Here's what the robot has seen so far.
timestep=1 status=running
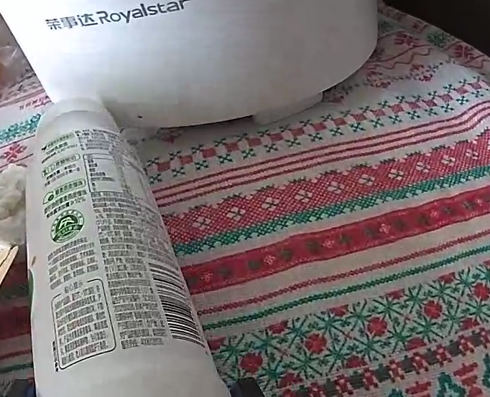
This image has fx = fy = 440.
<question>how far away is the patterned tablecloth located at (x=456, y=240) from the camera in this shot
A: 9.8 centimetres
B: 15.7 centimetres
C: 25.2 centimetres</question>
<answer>B: 15.7 centimetres</answer>
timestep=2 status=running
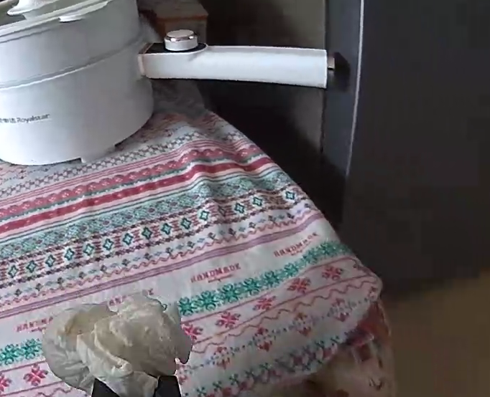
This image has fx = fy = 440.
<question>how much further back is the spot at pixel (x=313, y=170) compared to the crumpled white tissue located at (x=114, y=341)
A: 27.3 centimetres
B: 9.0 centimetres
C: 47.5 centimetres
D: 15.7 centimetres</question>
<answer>C: 47.5 centimetres</answer>
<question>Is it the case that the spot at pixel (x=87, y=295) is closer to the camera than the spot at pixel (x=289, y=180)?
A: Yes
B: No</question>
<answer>A: Yes</answer>
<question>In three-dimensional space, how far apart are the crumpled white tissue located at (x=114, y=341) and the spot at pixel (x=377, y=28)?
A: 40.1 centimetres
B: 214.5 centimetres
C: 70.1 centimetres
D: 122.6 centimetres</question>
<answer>A: 40.1 centimetres</answer>
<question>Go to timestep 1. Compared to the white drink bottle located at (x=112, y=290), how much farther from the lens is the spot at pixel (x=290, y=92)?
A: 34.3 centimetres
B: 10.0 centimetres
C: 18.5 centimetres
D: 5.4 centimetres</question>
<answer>B: 10.0 centimetres</answer>
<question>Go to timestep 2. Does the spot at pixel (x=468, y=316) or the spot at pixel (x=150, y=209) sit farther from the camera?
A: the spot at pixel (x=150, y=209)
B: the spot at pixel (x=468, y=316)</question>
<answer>B: the spot at pixel (x=468, y=316)</answer>
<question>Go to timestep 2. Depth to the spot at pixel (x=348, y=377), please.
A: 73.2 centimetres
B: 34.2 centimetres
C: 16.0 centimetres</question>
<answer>B: 34.2 centimetres</answer>
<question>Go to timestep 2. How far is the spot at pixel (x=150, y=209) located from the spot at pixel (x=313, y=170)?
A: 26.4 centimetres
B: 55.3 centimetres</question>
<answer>A: 26.4 centimetres</answer>
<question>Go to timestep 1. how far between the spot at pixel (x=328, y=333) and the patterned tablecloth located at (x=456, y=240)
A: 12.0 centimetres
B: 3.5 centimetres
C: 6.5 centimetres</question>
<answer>C: 6.5 centimetres</answer>
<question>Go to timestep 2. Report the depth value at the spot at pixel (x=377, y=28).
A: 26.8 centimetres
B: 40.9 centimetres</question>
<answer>B: 40.9 centimetres</answer>
